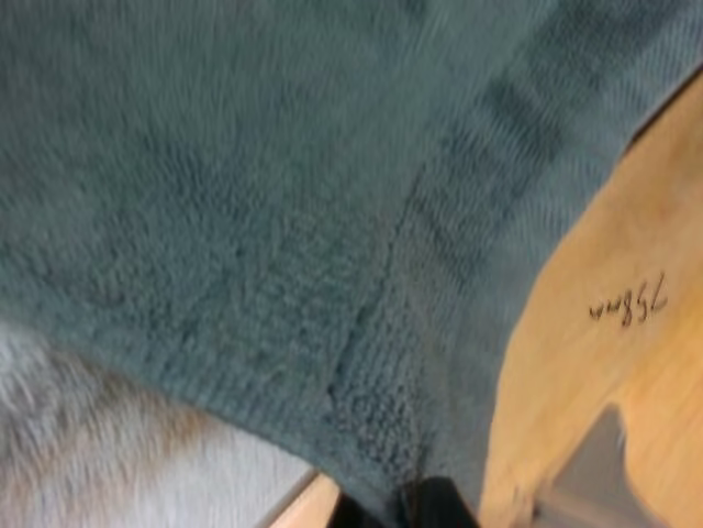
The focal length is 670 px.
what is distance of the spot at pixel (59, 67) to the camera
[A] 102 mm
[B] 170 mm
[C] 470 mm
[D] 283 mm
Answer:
A
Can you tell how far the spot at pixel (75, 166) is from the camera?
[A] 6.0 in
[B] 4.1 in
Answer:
B
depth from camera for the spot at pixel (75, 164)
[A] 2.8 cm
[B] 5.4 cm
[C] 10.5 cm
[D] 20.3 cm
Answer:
C
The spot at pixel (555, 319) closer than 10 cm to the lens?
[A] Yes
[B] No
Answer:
B
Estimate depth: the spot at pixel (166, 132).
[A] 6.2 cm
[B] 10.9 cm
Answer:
B
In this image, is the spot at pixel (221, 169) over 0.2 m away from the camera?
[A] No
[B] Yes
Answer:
A
